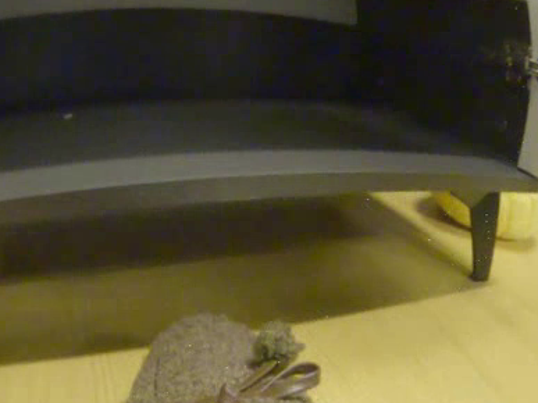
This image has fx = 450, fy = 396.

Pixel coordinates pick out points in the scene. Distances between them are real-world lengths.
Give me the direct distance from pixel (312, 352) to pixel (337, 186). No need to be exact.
5 inches
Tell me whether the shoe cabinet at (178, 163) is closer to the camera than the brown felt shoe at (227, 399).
no
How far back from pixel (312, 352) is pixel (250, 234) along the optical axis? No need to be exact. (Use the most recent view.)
5 inches
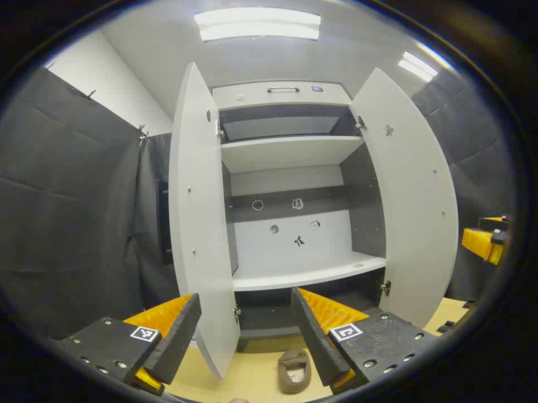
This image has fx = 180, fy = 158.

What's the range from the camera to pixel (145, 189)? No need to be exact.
40 inches
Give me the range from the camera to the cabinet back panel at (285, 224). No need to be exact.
28 inches
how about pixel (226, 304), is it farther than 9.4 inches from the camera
yes
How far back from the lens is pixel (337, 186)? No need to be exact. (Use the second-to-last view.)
10 inches
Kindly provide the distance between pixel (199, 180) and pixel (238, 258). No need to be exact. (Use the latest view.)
19 inches
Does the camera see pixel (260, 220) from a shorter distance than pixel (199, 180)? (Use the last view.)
no
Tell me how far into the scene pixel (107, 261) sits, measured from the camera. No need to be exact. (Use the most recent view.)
24 inches
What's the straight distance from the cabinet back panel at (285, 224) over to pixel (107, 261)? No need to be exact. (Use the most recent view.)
37 inches
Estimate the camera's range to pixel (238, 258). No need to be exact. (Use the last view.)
27 inches
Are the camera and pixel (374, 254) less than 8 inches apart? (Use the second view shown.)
no
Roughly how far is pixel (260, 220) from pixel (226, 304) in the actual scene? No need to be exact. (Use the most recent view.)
16 inches
